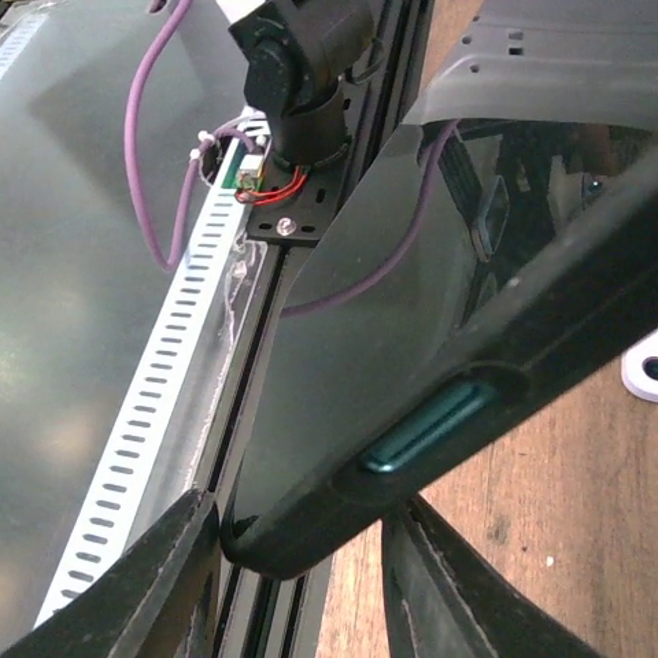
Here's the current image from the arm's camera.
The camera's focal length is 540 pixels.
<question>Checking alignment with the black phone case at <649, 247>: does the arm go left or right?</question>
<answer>right</answer>
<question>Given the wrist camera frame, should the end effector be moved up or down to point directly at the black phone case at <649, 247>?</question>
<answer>up</answer>
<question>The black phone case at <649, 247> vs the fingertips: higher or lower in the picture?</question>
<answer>higher</answer>
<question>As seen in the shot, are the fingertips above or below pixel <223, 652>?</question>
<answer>above</answer>
